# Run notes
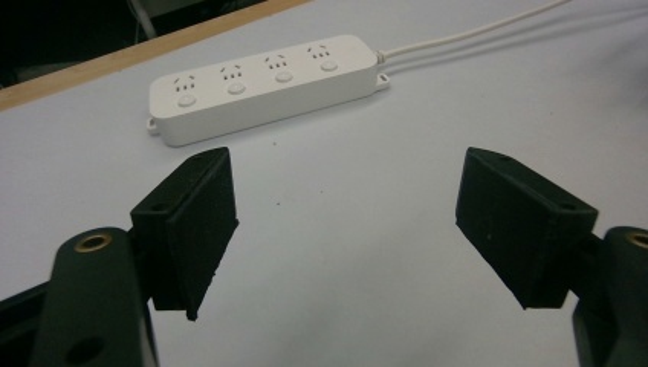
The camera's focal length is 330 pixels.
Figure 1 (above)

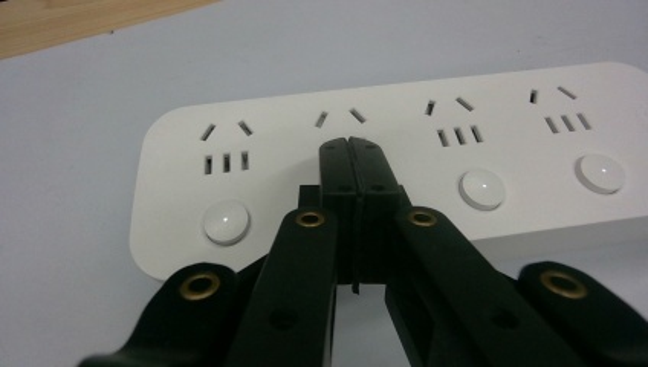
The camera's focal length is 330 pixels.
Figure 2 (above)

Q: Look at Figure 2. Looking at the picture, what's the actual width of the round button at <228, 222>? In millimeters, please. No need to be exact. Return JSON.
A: {"result_mm": 14}
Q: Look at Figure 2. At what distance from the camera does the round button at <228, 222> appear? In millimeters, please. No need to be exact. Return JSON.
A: {"result_mm": 102}
